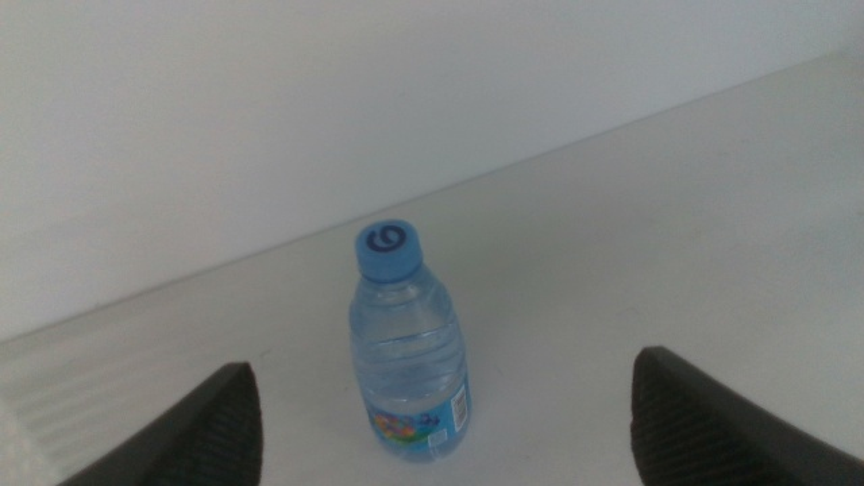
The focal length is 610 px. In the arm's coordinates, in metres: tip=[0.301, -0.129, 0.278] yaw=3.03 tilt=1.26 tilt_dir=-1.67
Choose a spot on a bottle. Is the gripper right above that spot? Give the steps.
Bottle: pixel (407, 335)
Where the gripper would land: below the image
Offset right in the image ≈ -0.025 m
Offset up in the image ≈ 0.139 m
Image right, in the arm's axes = (cos(yaw), sin(yaw)) = (cos(3.03), sin(3.03)) = (-0.994, 0.111)
Image up, in the arm's axes = (-sin(yaw), cos(yaw)) = (-0.111, -0.994)
Move = offset right · image right + offset up · image up = -0.025 · (-0.994, 0.111) + 0.139 · (-0.111, -0.994) = (0.009, -0.141) m
Goal = tip + move = (0.301, -0.129) + (0.009, -0.141) = (0.310, -0.270) m
Length of the move = √(0.009² + (-0.141)²) = 0.141 m
Lined up (within 0.02 m)? 0.141 ≥ 0.02, so no
